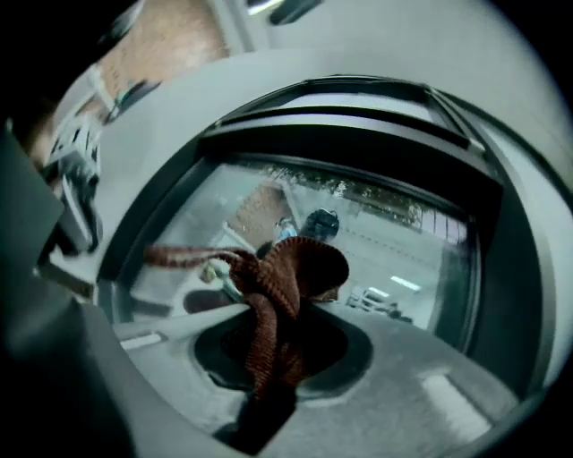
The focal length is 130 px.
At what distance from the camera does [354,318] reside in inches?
2.33

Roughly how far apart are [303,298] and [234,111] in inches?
30.99

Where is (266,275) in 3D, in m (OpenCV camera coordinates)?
(-0.014, 0.031, 0.083)

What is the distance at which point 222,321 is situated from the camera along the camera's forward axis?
0.191 ft

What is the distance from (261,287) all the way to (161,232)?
657 millimetres

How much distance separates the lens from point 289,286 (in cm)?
9.0

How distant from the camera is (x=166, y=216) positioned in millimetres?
462

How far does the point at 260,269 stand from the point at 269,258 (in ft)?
0.036

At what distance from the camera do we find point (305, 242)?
0.331 ft

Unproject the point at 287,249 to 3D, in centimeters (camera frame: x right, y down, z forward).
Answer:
(0.0, 1.6, 9.8)

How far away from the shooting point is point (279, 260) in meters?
0.094

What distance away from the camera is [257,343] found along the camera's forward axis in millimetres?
67

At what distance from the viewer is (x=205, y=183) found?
1.799ft

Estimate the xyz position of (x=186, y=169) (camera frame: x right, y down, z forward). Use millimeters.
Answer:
(-446, -256, 489)

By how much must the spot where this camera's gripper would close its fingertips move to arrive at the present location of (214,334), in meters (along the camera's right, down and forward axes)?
(-0.029, -0.001, -0.055)

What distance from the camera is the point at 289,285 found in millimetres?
90

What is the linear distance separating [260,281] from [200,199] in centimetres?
63.4

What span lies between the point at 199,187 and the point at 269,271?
62.9 cm
